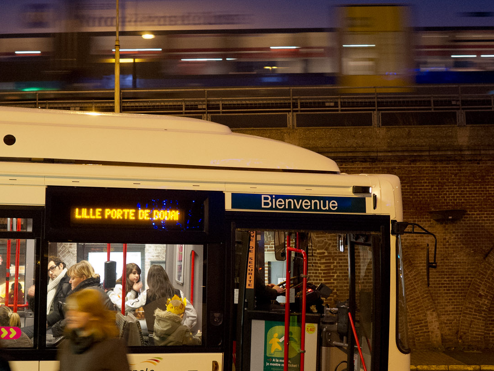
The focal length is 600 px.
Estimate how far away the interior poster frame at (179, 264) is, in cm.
507.4
